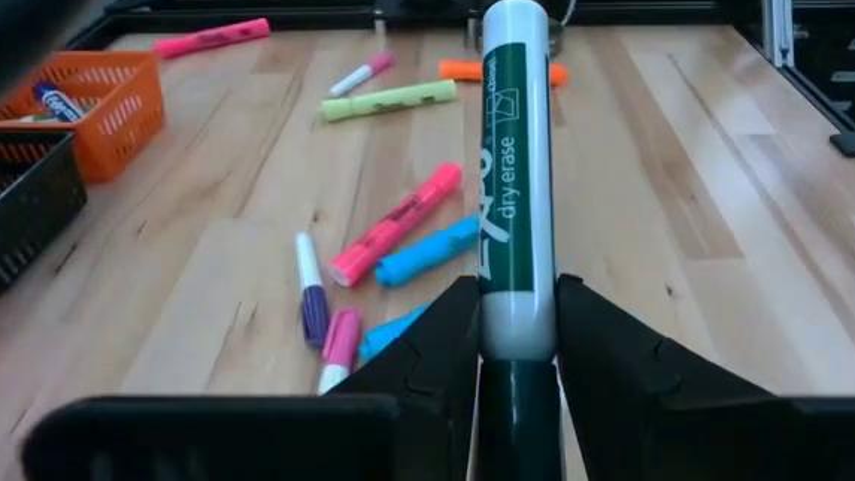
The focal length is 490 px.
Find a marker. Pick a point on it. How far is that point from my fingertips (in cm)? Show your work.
Where the fingertips would meet: pixel (519, 301), depth: about 11.0 cm
Marker: pixel (515, 168), depth: about 10.7 cm
Ahead = object depth - fingertip depth = 10.7 - 11.0 = -0.3 cm
Right of the fingertips: about -0.1 cm
Down from the fingertips: about -3.0 cm
Total distance = sqrt(ahead^2 + right^2 + down^2) = sqrt((-0.3)^2 + (-0.1)^2 + (-3.0)^2) = 3.0 cm
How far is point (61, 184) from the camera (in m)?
0.31
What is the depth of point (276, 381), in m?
0.24
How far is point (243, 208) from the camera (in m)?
0.34
